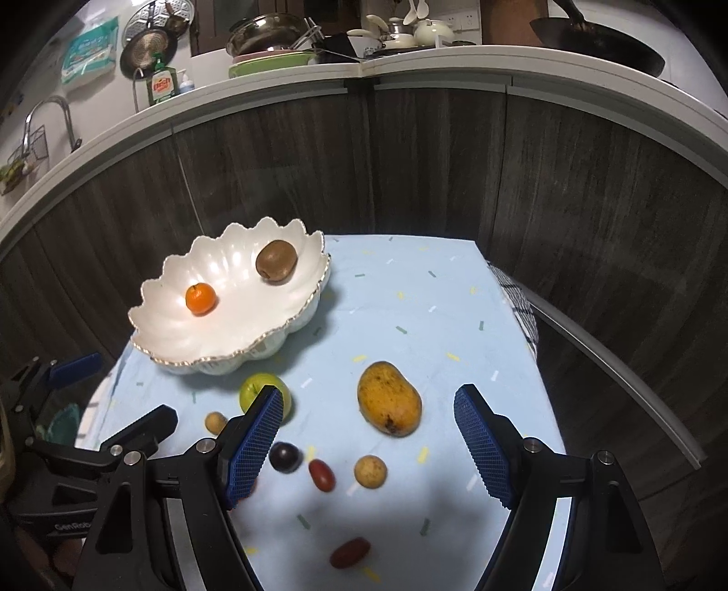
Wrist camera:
the red grape tomato located at (322, 475) observed depth (m)	0.193
direct distance the red grape tomato located at (322, 475)–the mango located at (389, 398) (m)	0.084
closest to lens, the point at (424, 202) or the mango located at (389, 398)	mango located at (389, 398)
deeper object, the point at (265, 496) vs the point at (396, 241)	point at (396, 241)
depth of the point at (145, 446) (m)	0.091
the point at (546, 491) observed depth (m)	0.051
the point at (546, 491) / the point at (523, 473) distance (m)	0.011
